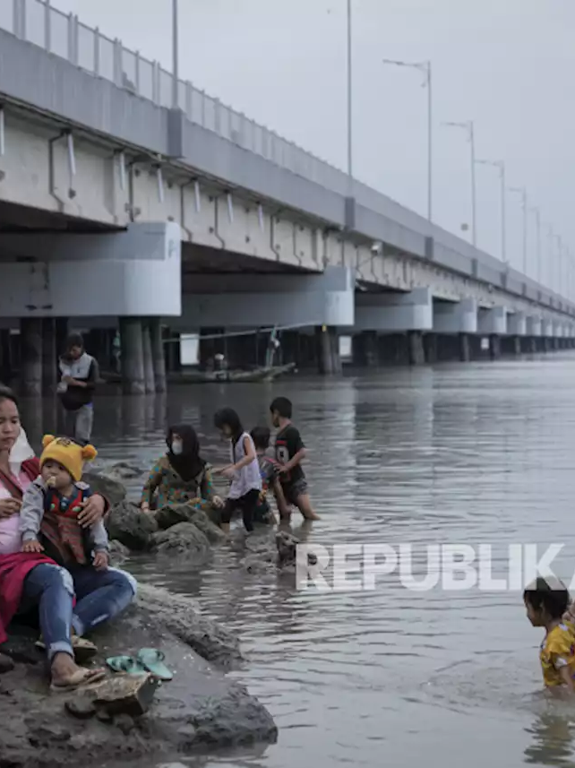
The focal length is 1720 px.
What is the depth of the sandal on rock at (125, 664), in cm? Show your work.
Edge pixels: (105, 663), (144, 666)
True size ≈ 18.4 cm
Size in pixels = √((144 - 105)² + (666 - 663)²) = 39 px
Depth = focal length × true size / size in pixels = 1720 × 18.4 / 39 = 811.5 cm
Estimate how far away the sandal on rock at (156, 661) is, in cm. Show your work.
Edge pixels: (143, 647), (169, 680)
True size ≈ 19.9 cm
Size in pixels = √((169 - 143)² + (680 - 647)²) = 42 px
Depth = focal length × true size / size in pixels = 1720 × 19.9 / 42 = 815.0 cm
